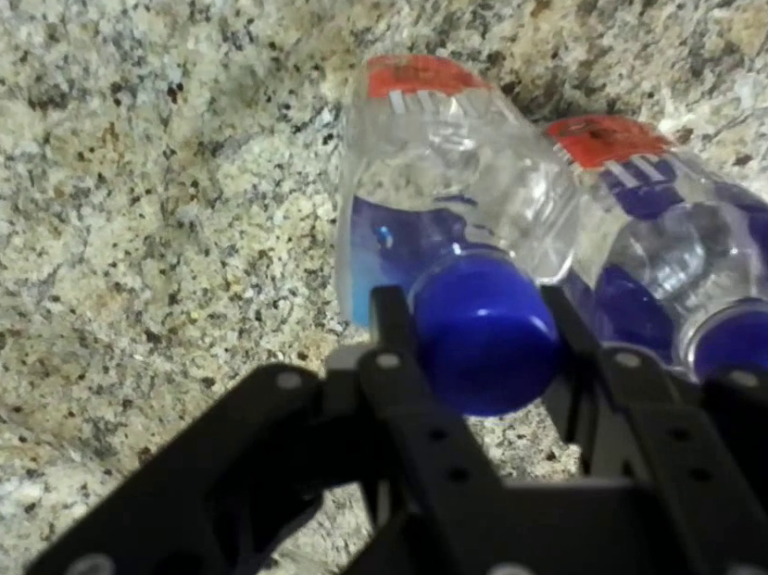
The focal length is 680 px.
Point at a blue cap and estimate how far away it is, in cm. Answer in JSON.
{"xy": [491, 344], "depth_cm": 14.2}
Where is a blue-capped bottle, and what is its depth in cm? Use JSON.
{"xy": [438, 182], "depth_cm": 19.5}
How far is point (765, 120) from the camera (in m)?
0.320
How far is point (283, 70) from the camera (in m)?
0.317
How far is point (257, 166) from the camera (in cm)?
33.7
